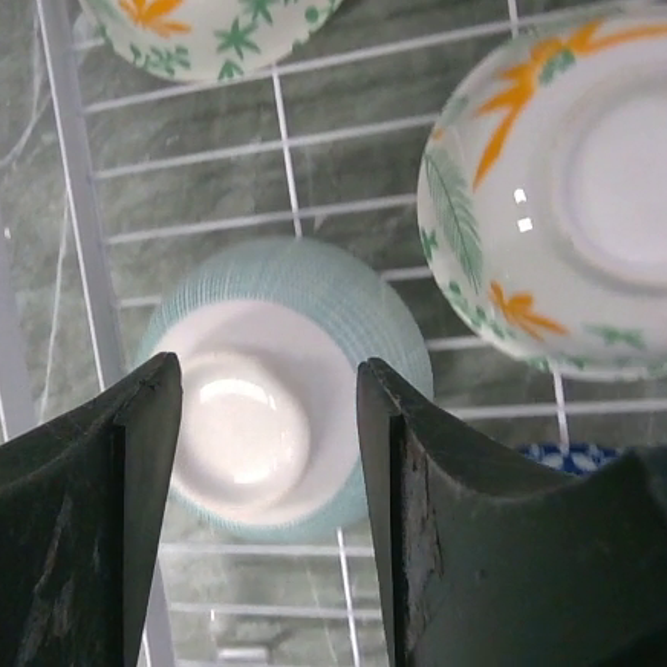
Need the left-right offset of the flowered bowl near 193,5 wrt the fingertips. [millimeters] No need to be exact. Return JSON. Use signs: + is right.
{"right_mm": -28}
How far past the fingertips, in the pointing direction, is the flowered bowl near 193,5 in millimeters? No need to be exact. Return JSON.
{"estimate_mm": 110}
